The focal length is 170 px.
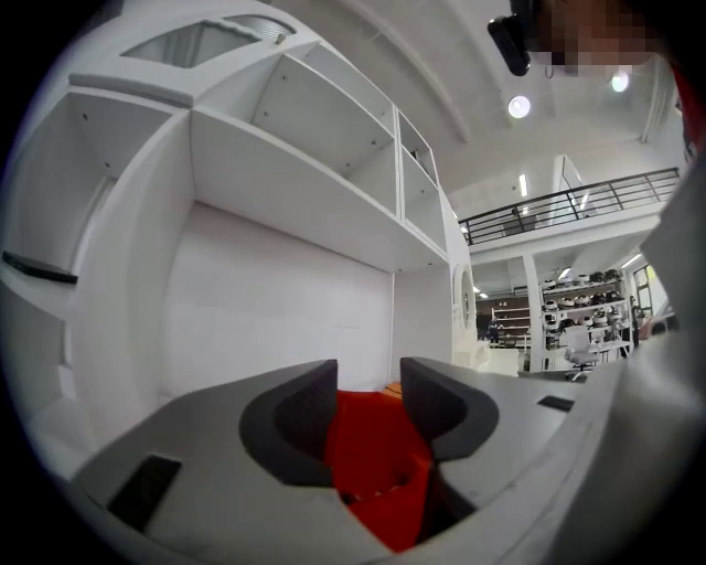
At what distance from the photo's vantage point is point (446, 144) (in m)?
2.748

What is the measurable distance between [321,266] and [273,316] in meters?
0.182

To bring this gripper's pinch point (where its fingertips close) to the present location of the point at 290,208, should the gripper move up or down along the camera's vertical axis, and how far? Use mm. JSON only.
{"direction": "up", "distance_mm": 196}

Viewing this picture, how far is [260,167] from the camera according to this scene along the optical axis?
19.6 centimetres

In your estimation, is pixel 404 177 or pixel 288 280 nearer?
pixel 288 280

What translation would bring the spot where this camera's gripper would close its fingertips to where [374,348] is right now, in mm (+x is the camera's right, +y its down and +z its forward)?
(45, 174, 434)

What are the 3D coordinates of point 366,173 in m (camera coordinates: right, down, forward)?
(0.024, -0.329, 0.455)

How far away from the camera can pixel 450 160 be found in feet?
9.986

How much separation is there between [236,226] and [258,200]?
9.8cm

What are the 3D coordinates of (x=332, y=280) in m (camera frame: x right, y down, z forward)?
(-0.075, -0.002, 0.469)

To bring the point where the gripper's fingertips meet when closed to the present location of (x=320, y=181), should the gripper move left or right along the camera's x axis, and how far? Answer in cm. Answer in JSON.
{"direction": "left", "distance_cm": 6.7}

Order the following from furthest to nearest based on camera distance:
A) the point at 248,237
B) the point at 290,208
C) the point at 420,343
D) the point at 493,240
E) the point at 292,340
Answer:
the point at 493,240
the point at 420,343
the point at 292,340
the point at 248,237
the point at 290,208

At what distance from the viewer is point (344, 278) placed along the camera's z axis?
498 millimetres

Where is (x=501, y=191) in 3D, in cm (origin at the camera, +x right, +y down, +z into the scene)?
(346.7, -220.3, 302.3)

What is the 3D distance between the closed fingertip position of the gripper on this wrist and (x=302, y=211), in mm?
296

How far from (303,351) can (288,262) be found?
8.86 inches

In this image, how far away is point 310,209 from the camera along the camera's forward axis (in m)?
0.297

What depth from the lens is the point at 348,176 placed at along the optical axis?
53.0 centimetres

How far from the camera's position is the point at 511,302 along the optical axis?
4.258 m

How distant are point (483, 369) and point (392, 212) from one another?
1.052 meters

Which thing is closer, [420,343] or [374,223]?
[374,223]

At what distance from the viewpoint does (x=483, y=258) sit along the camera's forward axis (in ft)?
9.238

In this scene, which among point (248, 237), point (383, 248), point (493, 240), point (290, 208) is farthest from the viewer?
point (493, 240)

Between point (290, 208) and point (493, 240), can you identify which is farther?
point (493, 240)

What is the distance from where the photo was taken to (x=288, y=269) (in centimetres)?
38.7

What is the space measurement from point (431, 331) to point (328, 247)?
1.360 ft

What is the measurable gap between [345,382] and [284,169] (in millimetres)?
530
